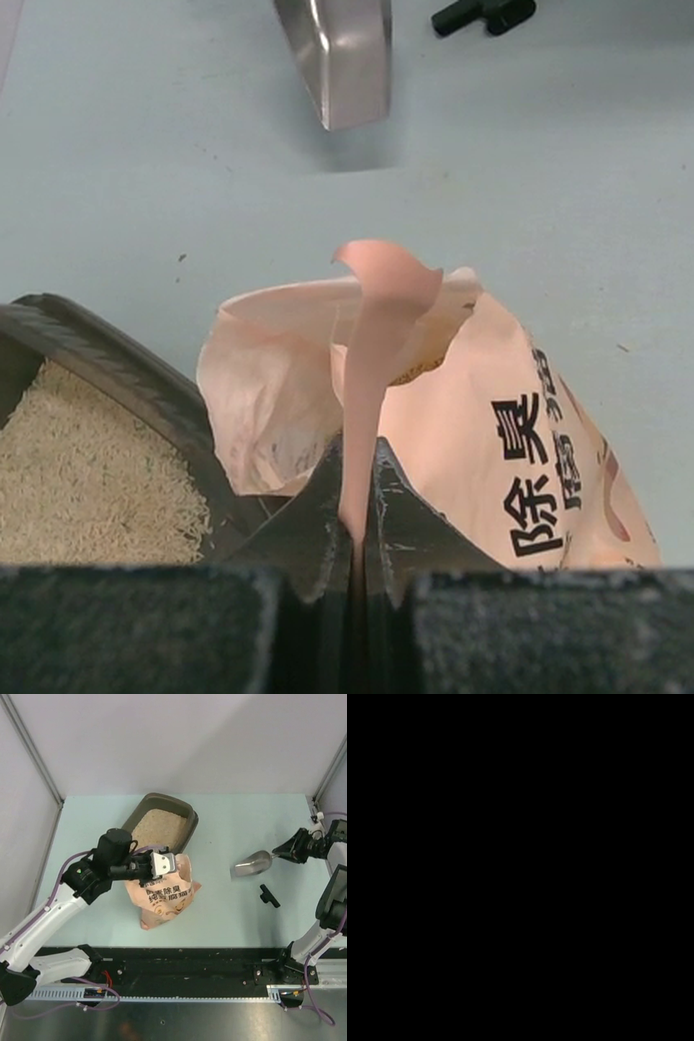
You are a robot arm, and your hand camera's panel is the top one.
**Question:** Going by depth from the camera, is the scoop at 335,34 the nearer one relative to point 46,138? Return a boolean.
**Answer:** true

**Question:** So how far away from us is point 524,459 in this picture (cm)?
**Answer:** Roughly 19.6 cm from the viewpoint.

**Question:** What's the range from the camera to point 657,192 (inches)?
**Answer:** It's 15.6 in away.

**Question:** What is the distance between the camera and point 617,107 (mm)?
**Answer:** 418 mm from the camera.

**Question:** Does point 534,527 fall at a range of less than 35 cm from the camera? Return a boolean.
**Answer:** true

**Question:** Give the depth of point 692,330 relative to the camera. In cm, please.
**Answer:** It's about 37.2 cm away.

